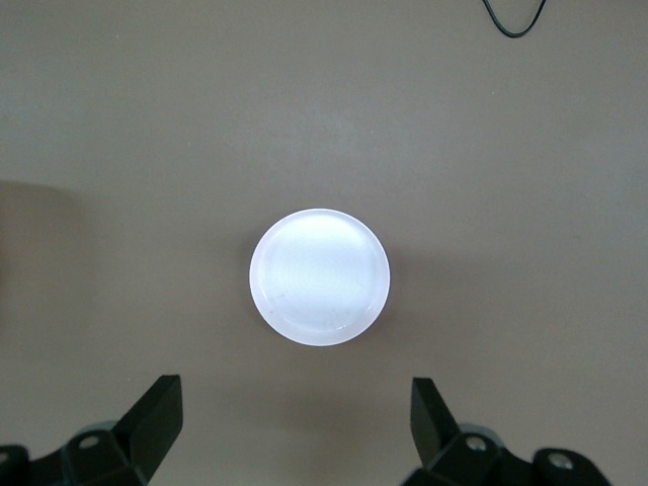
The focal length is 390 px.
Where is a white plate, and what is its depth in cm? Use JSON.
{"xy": [320, 265], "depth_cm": 53.2}
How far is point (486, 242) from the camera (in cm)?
52.3
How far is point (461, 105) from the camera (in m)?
0.50
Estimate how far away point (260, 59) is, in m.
0.50
